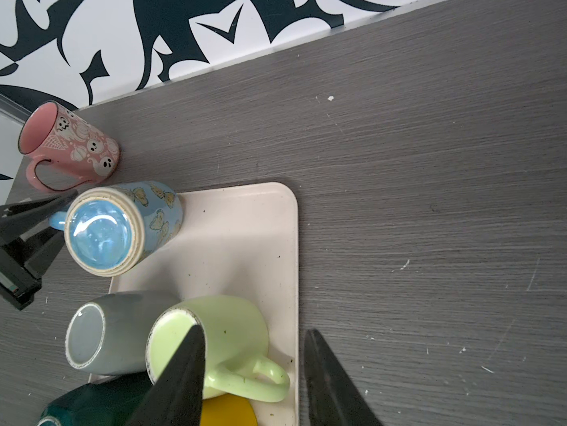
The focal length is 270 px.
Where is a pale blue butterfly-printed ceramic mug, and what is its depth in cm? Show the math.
Pixel: (104, 228)
Opposite edges: (97, 187), (146, 256)
Size in pixels = √((146 − 97)² + (256 − 187)²) = 85 px
Actual size ≈ 8.2 cm
Depth = focal length × actual size ÷ size in pixels = 270 × 8.2 ÷ 85 = 26.0 cm
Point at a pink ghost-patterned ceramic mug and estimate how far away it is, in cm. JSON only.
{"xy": [70, 144], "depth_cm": 40.8}
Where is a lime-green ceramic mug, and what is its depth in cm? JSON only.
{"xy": [233, 332], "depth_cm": 23.1}
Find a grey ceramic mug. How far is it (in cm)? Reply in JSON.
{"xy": [112, 332], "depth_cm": 25.1}
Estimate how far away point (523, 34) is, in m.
0.29
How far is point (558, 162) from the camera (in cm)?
24.0
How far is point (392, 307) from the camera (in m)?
0.25
